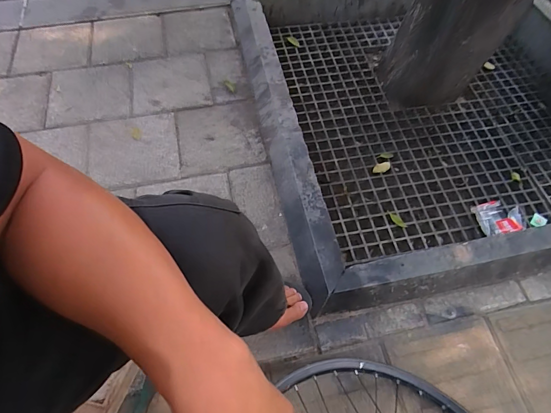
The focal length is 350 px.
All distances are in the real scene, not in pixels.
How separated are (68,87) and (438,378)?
1257mm

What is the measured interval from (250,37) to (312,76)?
0.233m

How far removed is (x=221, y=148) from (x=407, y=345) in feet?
2.226

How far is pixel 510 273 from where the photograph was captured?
794 millimetres

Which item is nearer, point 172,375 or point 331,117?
point 172,375

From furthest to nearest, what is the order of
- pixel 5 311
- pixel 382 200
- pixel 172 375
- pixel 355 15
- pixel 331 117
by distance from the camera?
pixel 355 15
pixel 331 117
pixel 382 200
pixel 5 311
pixel 172 375

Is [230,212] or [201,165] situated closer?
[230,212]

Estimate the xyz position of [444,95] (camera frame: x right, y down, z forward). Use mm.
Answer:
(521, -342, 1073)

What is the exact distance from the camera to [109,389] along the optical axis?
0.684 meters

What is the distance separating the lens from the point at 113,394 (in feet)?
2.225

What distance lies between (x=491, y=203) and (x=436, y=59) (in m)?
0.425

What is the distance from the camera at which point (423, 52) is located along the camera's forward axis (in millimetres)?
1005

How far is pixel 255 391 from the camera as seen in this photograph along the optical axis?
24.5 cm

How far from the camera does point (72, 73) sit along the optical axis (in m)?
1.100

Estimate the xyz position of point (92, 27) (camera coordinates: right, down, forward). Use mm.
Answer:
(-644, -630, 1220)

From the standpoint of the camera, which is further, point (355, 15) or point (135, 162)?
point (355, 15)

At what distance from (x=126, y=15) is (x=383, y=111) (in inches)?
37.00

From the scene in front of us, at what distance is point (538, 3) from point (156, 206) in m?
1.539

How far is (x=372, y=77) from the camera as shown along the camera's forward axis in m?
1.157

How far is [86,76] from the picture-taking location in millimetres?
1096

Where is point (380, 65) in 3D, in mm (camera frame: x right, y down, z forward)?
(361, -486, 1196)

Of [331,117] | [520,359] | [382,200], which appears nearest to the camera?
[520,359]

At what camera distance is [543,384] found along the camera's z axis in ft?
2.307
